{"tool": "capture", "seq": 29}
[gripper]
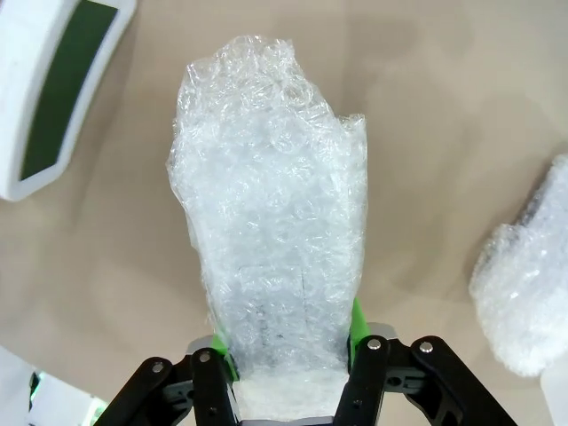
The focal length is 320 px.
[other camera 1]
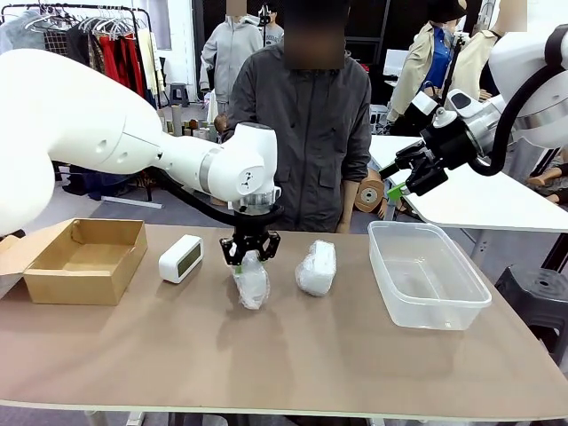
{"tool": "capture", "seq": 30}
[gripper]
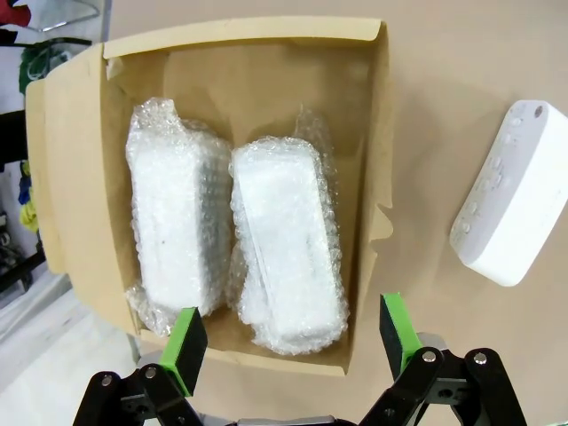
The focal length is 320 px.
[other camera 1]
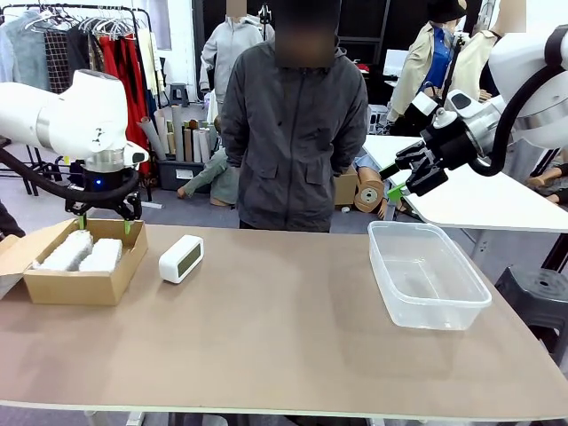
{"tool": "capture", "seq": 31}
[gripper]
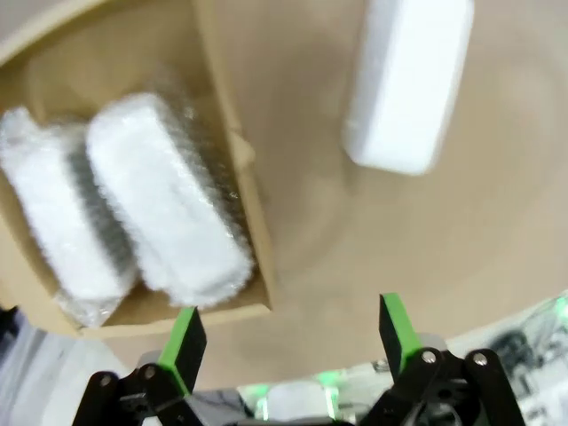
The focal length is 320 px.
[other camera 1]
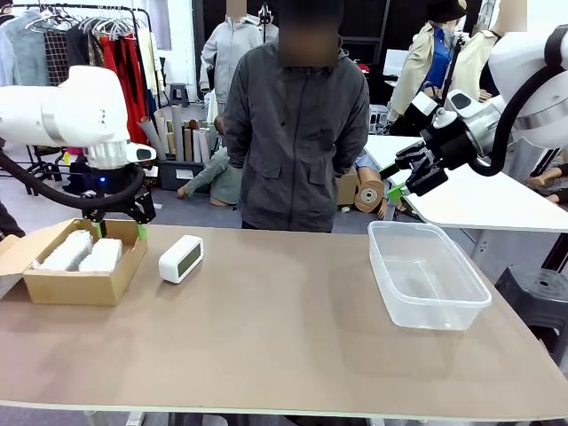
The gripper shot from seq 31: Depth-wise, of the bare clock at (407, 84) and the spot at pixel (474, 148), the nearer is the bare clock at (407, 84).
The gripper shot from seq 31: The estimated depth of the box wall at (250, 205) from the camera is 20 cm.
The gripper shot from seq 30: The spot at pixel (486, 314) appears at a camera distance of 28 cm.
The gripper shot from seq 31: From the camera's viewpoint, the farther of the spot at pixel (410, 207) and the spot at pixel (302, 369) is the spot at pixel (302, 369).
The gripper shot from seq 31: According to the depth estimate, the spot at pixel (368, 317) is 37 cm from the camera.
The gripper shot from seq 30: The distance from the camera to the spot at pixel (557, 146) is 16 cm.
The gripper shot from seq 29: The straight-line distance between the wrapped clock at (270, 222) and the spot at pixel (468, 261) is 18 cm.
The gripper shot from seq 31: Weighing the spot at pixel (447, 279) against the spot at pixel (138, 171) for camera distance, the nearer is the spot at pixel (138, 171).
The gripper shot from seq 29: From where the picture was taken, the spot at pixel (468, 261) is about 21 cm away.
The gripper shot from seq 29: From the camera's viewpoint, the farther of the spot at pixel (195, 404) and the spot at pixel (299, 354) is the spot at pixel (299, 354).
